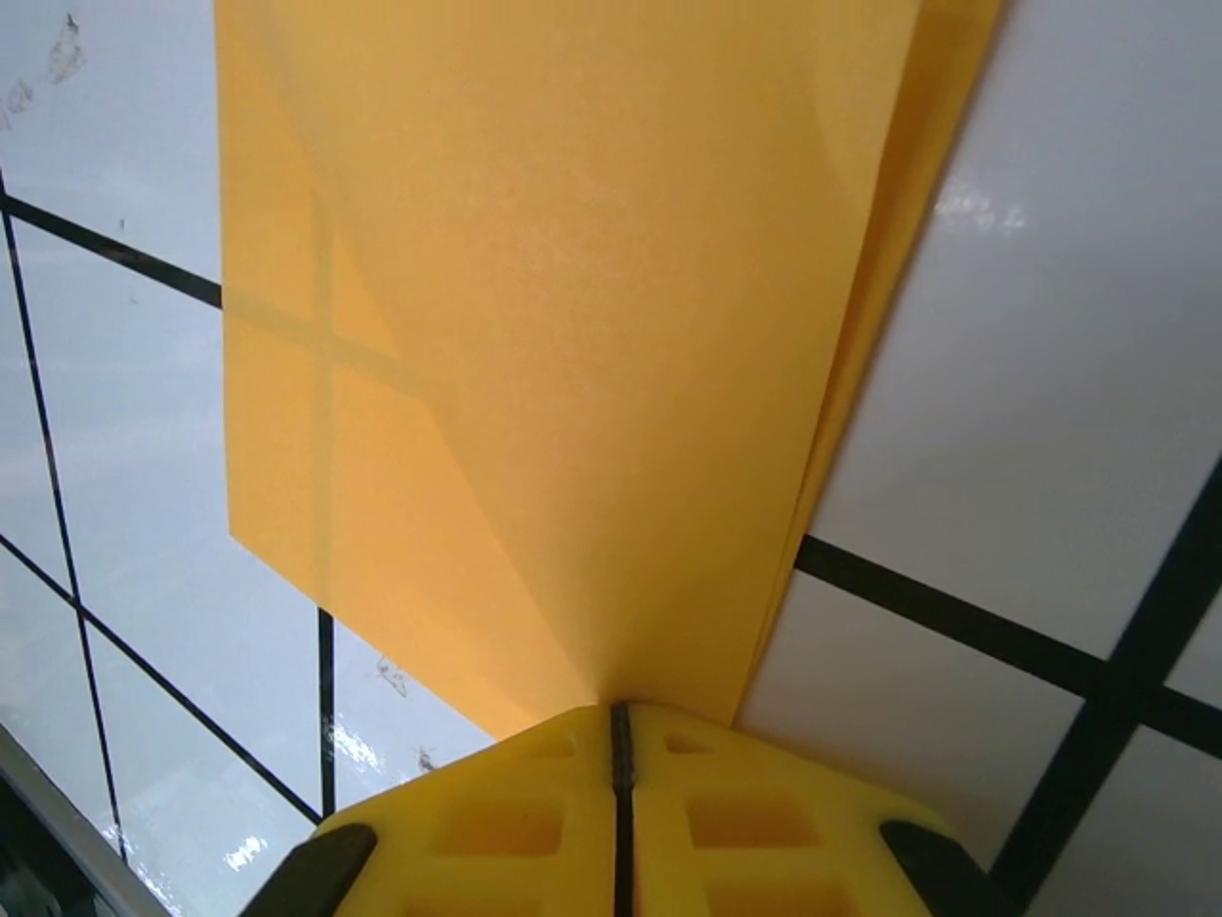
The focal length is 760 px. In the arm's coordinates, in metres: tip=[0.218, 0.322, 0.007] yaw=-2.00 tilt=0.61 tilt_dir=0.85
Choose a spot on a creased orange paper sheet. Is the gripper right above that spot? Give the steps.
Creased orange paper sheet: pixel (566, 256)
Spot straight below the gripper: (631, 741)
Gap right in the image ≈ -0.005 m
Gap up in the image ≈ 0.058 m
Image right, in the arm's axes = (cos(yaw), sin(yaw)) = (cos(-2.00), sin(-2.00)) = (-0.416, -0.909)
Image up, in the arm's axes = (-sin(yaw), cos(yaw)) = (0.909, -0.416)
Move = gap right × image right + gap up × image up = -0.005 × (-0.416, -0.909) + 0.058 × (0.909, -0.416) = (0.055, -0.020) m
New position = tip + move = (0.218, 0.322) + (0.055, -0.020) = (0.273, 0.302) m
Distance to move = √(0.055² + (-0.020)²) = 0.059 m
Lined up (within 0.02 m)? 0.059 ≥ 0.02, so no
